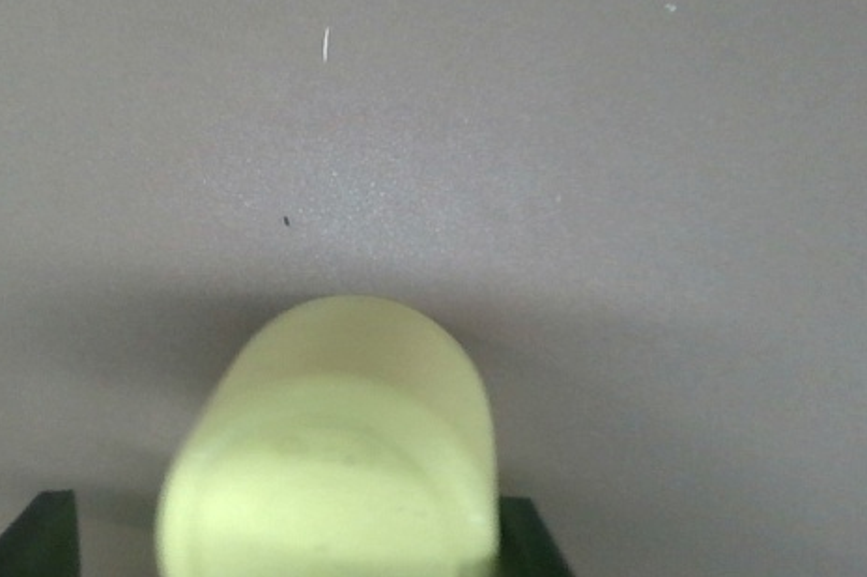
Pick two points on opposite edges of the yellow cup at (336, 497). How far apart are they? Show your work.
True size ≈ 5.6 cm
Opposite edges: (161, 497), (496, 497)
Size in pixels = 496 - 161 = 335 px
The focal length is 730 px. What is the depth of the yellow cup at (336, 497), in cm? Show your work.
Depth = focal length · true size / size in pixels = 730 · 5.6 / 335 = 12.2 cm
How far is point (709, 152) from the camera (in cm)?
19.3
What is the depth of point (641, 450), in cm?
19.2
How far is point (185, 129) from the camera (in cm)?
20.3
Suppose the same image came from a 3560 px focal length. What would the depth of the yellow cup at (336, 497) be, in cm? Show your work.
Depth = focal length · true size / size in pixels = 3560 · 5.6 / 335 = 59.5 cm
